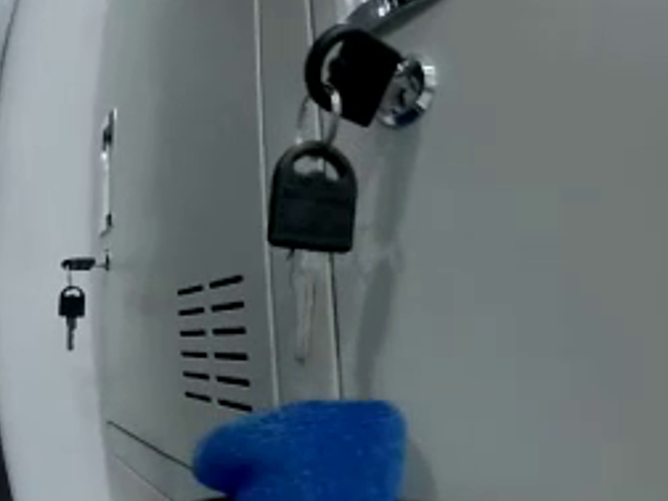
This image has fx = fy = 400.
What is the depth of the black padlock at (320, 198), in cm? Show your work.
Actual size: about 2.1 cm
Opposite edges: (269, 198), (356, 198)
Size in the image = 356 - 269 = 87 px
Distance = focal length * actual size / size in the image = 400 * 2.1 / 87 = 9.7 cm
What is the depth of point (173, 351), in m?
0.222
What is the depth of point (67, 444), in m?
0.355
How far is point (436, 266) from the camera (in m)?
0.103
